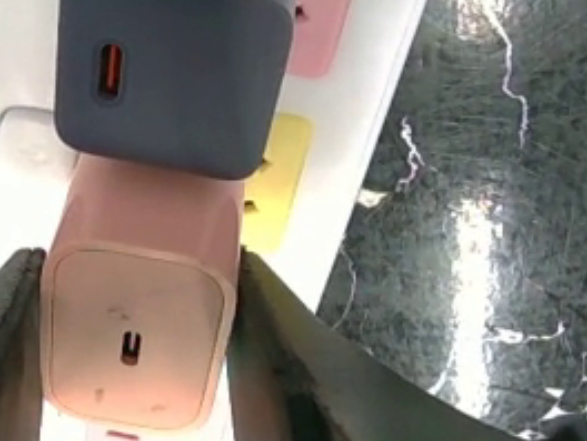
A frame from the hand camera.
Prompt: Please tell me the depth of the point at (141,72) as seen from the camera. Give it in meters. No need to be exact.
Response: Close to 0.11 metres.

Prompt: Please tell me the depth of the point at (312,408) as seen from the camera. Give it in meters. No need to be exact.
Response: Close to 0.08 metres.

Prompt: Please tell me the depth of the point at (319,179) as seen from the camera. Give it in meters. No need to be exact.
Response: Close to 0.16 metres.

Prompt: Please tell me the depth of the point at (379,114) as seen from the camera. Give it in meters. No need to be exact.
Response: Close to 0.16 metres.

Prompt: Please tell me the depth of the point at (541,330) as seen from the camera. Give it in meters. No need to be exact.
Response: Close to 0.23 metres.

